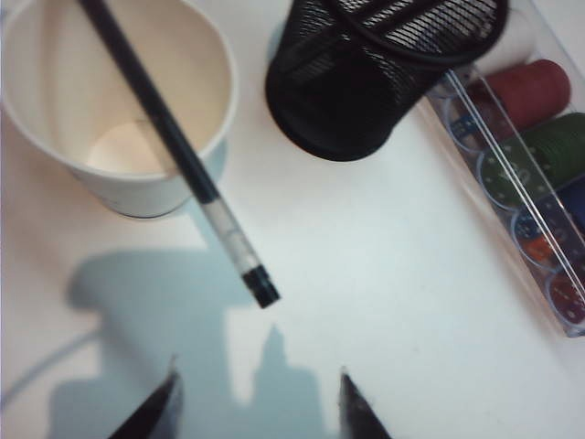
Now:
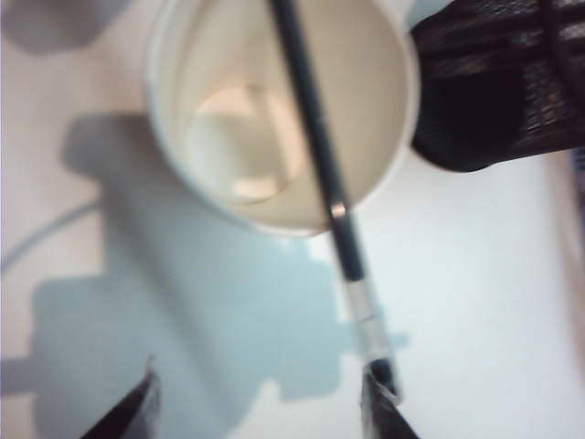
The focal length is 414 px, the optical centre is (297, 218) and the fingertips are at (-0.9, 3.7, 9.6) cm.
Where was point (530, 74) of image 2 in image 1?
[373, 55]
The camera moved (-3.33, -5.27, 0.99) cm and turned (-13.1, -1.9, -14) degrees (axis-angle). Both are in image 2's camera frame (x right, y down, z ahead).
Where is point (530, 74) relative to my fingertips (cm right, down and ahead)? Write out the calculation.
Same point in image 1: (373, 55)
Lens distortion: small
Corrected for the turn = (373, 55) rotated by (13.1, 1.9, 14) degrees = (452, -39)
Shift in y = -39 − 74 = -113 px
Pixels from centre = -39 − 218 = -257 px
Depth = (focal length × move down − pixels from centre × move ahead) ÷ shift = (414 × (-5.27) − (-257) × 0.99) ÷ (-113) = (-2181.78 − (-254.43)) ÷ (-113) = -1927.35 ÷ (-113) = 17.1 cm
Right of the camera = (x − centre x) × depth ÷ focal length = (530 − 297) × 17.1 ÷ 414 = 9.6 cm
Down from the camera = (y − centre y) × depth ÷ focal length = (74 − 218) × 17.1 ÷ 414 = -5.9 cm
From the fingertips = (right, down, depth) − fingertips = (9.6, -5.9, 17.1) − (-0.9, 3.7, 9.6) = (10.5, -9.6, 7.5) cm
Would closing now pinch that exact spot? no
